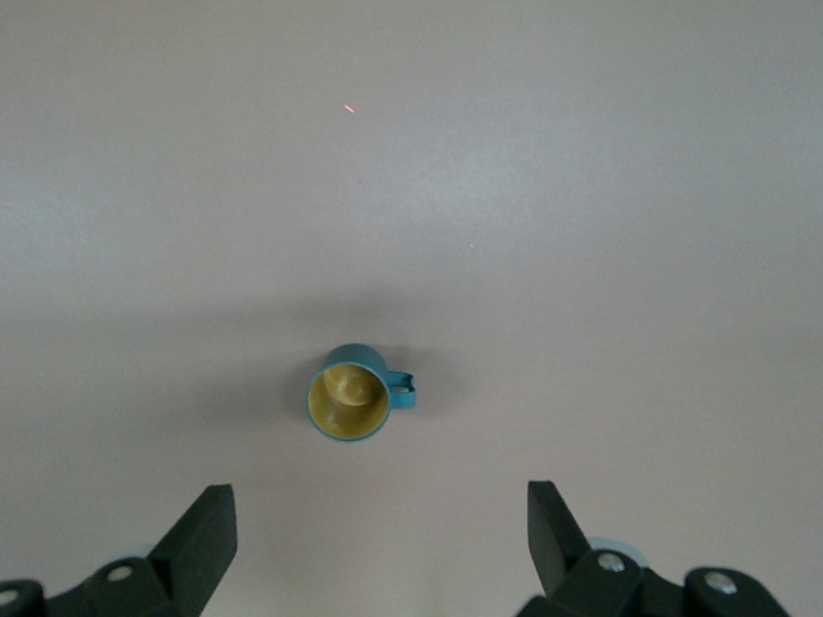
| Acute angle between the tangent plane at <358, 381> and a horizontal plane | 6° |
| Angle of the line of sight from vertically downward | 9° |
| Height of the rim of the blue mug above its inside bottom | 8.3 cm |
